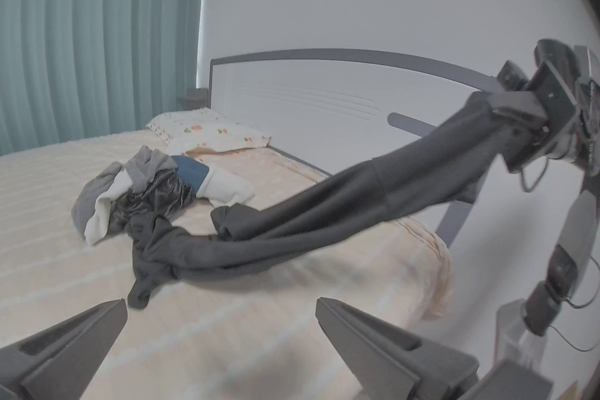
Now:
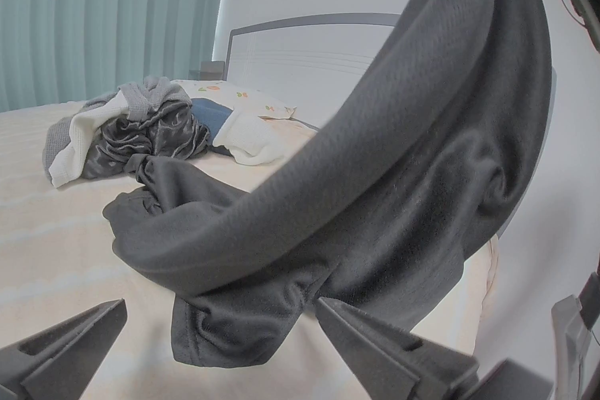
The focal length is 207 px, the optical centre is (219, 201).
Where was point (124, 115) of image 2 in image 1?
[130, 190]
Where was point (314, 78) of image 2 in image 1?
[285, 110]
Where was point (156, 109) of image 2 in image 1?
[152, 180]
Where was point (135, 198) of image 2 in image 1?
[145, 249]
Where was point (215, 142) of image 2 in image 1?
[198, 195]
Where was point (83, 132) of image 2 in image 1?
[103, 205]
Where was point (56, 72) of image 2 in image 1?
[54, 111]
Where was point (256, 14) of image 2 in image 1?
[232, 45]
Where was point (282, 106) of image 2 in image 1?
[259, 136]
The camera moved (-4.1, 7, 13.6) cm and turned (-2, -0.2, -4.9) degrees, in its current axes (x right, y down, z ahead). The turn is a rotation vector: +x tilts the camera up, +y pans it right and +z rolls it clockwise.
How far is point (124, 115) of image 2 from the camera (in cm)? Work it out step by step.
In image 1: (130, 190)
Lens distortion: too large to triangulate
Depth ≈ 26.2 cm
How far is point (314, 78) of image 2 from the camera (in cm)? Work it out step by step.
In image 1: (285, 110)
Lens distortion: too large to triangulate
Depth ≈ 65.6 cm
